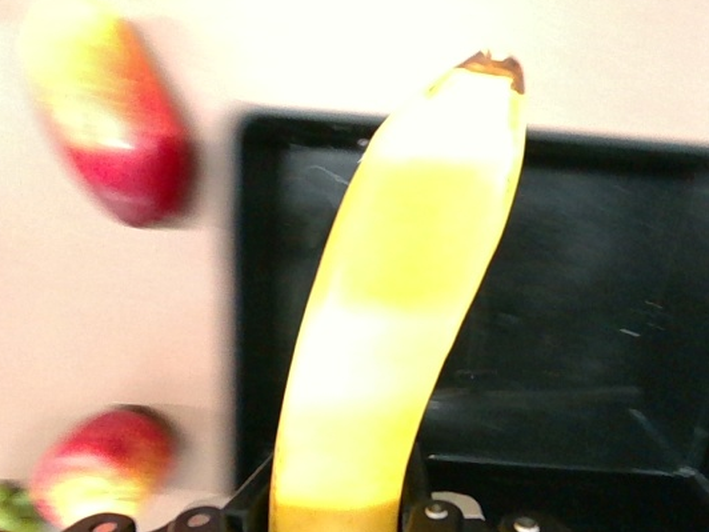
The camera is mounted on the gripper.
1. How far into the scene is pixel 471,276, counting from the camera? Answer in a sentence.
In this image, the depth of pixel 471,276 is roughly 109 millimetres.
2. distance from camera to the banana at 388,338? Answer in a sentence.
The banana at 388,338 has a depth from the camera of 110 millimetres.
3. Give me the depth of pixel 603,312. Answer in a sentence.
The camera's distance to pixel 603,312 comes out to 334 millimetres.
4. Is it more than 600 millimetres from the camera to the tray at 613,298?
No.
